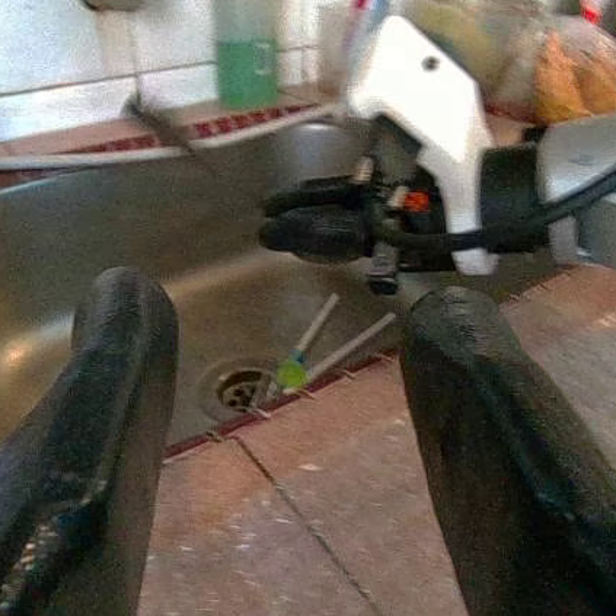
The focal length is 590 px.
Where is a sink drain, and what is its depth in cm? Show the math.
Location: (233, 389)
Endpoints: (200, 400), (273, 375)
Size in pixels = sqrt((273 - 200)^2 + (400 - 375)^2) = 77 px
True size ≈ 6.2 cm
Depth = focal length * true size / size in pixels = 590 * 6.2 / 77 = 47.5 cm
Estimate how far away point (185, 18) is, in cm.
54.0
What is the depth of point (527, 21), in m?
0.485
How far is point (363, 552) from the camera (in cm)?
16.2
